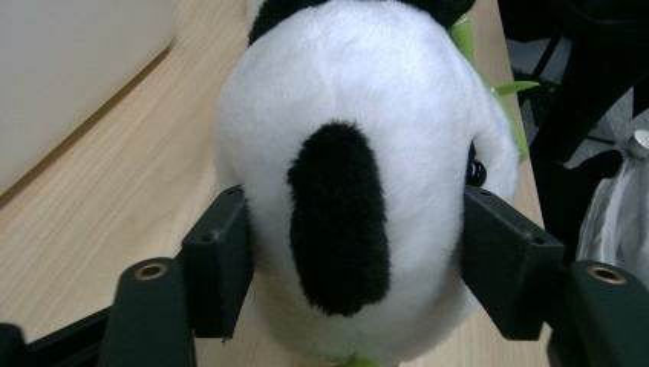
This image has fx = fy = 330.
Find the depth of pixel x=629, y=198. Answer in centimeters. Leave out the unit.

30.0

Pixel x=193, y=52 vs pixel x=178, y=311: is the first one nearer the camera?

no

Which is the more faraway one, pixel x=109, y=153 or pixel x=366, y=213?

pixel x=109, y=153

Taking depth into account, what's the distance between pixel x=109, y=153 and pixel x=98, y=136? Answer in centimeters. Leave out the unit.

1.8

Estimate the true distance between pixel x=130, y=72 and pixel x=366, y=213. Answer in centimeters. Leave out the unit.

23.8

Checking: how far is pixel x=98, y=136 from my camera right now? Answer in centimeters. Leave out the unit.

22.5

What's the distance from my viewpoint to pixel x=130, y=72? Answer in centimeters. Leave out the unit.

24.4

